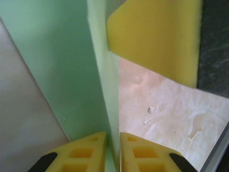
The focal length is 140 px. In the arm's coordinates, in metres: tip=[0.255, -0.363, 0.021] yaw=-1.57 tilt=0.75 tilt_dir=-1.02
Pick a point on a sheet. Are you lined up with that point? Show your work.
Sheet: pixel (72, 71)
Spot straight below the gripper: (113, 138)
Gap right in the picture ≈ -0.026 m
Gap up in the picture ≈ 0.044 m
Picture right, in the arm's axes = (cos(yaw), sin(yaw)) = (cos(-1.57), sin(-1.57)) = (0.001, -1.000)
Picture up, in the arm's axes = (-sin(yaw), cos(yaw)) = (1.000, 0.001)
Move = gap right × picture right + gap up × picture up = -0.026 × (0.001, -1.000) + 0.044 × (1.000, 0.001) = (0.044, 0.026) m
Goal = tip + move = (0.255, -0.363) + (0.044, 0.026) = (0.299, -0.337) m
Distance to move = √(0.044² + 0.026²) = 0.051 m
Lined up (within 0.02 m)? 0.051 ≥ 0.02, so no
